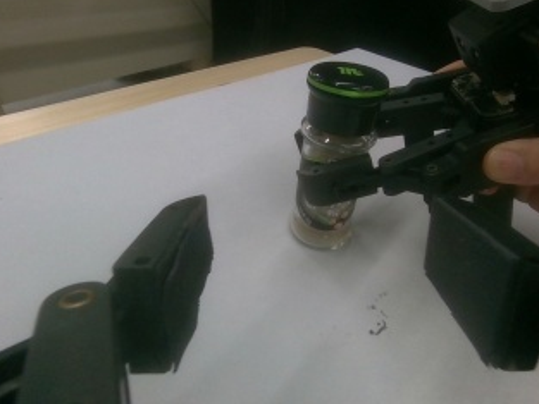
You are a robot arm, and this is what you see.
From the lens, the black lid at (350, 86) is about 179 mm away.
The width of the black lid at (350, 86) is 35 mm.
